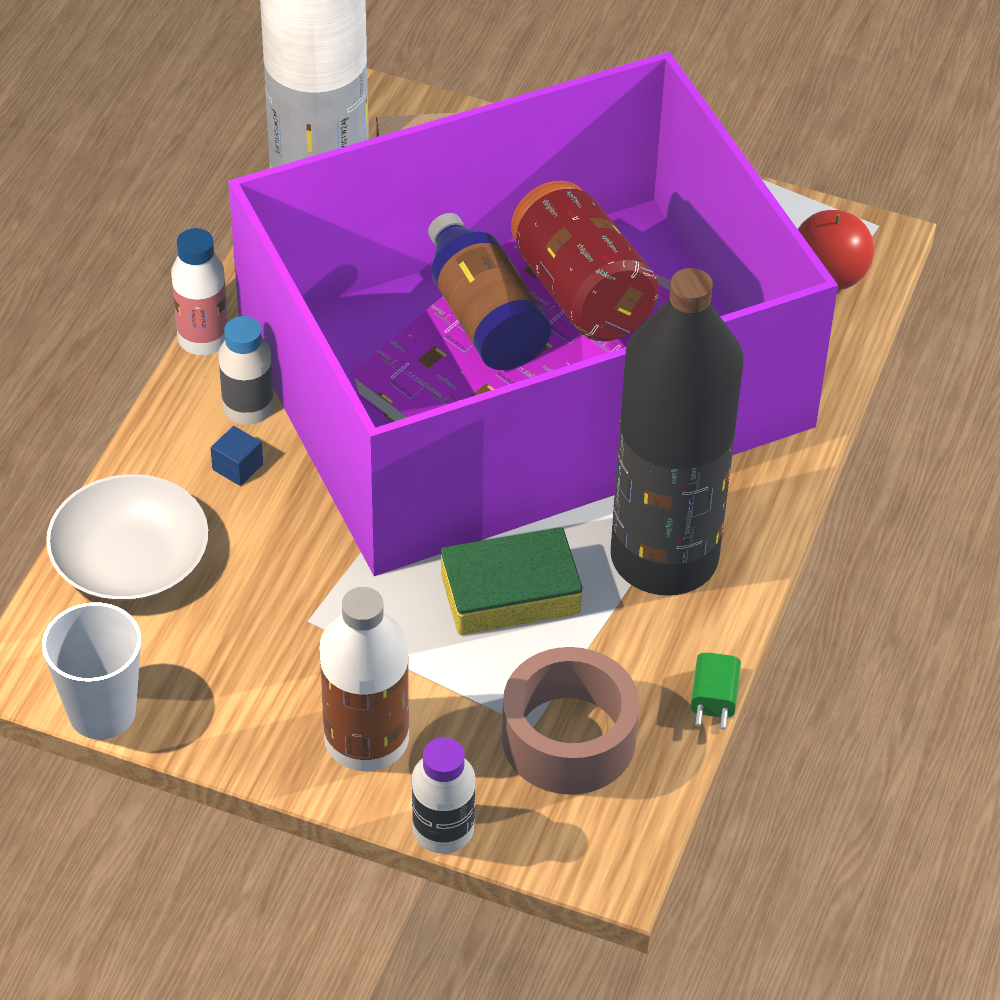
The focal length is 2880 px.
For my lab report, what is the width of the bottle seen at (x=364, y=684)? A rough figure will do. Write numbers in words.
six centimetres
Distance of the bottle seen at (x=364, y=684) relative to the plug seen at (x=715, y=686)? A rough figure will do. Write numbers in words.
twenty-nine centimetres
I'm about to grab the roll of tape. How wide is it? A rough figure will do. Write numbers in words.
ten centimetres
